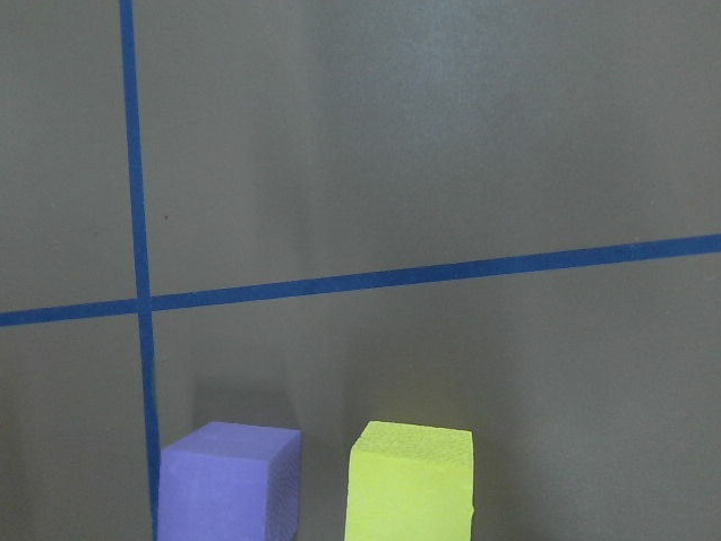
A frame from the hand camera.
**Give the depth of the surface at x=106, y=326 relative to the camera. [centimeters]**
The depth is 31.4 centimeters.

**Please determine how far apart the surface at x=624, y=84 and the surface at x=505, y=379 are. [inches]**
Just about 6.6 inches.

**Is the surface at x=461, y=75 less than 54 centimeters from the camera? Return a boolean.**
True

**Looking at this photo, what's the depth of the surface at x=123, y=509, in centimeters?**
Its depth is about 31.1 centimeters.

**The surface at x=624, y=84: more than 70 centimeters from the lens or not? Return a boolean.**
False

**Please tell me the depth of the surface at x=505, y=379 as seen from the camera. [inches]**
About 11.0 inches from the camera.

